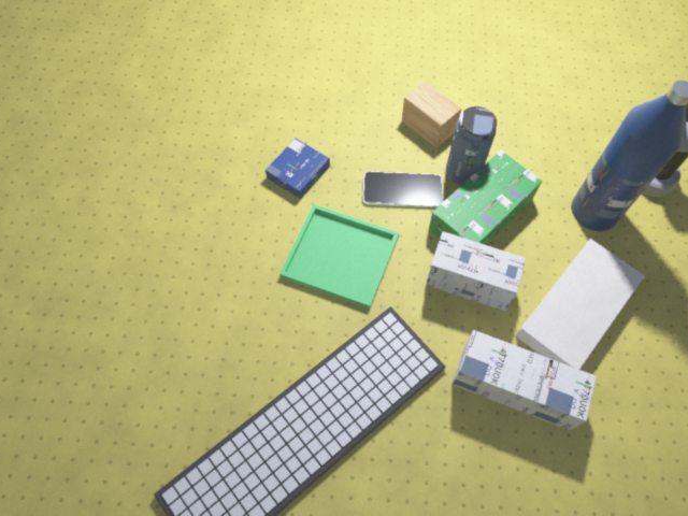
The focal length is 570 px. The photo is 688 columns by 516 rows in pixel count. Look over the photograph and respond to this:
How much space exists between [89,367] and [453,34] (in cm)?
94.0

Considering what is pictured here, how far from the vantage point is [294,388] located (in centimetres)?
86.6

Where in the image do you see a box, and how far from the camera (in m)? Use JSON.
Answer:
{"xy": [581, 306], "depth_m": 0.890}

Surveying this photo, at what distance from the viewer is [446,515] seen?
0.796m

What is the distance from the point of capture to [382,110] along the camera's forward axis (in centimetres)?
111.8

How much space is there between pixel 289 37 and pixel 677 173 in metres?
0.805

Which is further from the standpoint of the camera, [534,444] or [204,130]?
[204,130]

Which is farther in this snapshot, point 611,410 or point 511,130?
point 511,130

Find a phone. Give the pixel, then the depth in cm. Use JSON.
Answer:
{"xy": [402, 189], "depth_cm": 102.6}

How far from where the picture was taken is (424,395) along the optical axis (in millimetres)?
871

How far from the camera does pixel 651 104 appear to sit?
772 millimetres

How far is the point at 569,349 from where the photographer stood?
860 mm

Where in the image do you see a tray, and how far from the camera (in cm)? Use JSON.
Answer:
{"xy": [340, 256], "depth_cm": 97.5}

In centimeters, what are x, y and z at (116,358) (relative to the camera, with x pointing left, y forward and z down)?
(34.8, 90.6, 15.4)

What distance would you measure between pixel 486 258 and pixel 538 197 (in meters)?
0.221

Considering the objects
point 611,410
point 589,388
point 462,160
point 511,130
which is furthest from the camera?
point 511,130

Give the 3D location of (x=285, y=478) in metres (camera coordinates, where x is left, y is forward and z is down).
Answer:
(0.081, 0.809, 0.309)

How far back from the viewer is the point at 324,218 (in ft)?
3.306

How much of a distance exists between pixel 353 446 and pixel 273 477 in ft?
0.387

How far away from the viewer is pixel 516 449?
833mm

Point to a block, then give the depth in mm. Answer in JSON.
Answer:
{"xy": [430, 114], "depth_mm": 1028}
